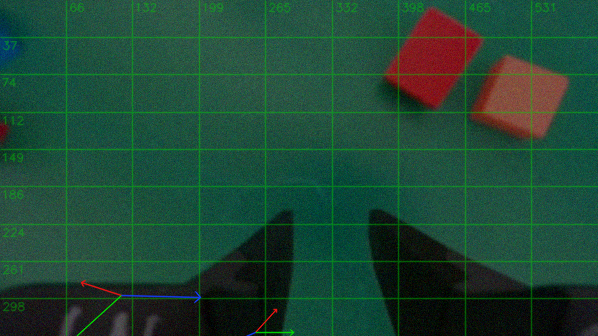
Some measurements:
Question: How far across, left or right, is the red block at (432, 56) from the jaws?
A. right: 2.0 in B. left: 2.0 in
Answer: A

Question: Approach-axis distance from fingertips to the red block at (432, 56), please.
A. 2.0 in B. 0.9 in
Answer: A

